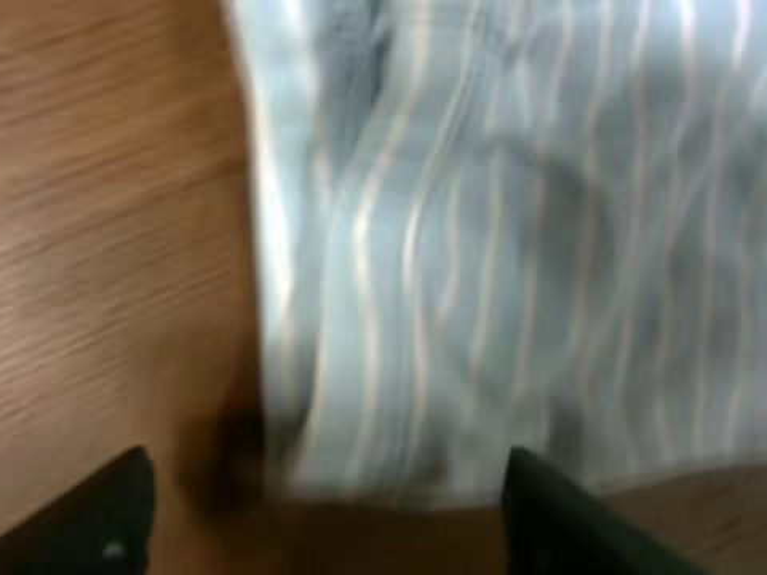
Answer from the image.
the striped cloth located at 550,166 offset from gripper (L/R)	4.8 cm right
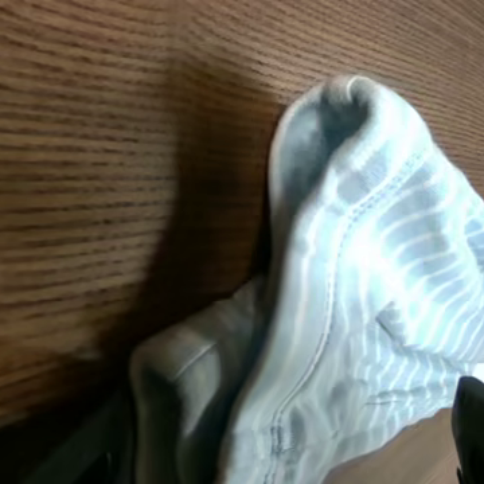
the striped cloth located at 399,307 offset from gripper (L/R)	3.3 cm right
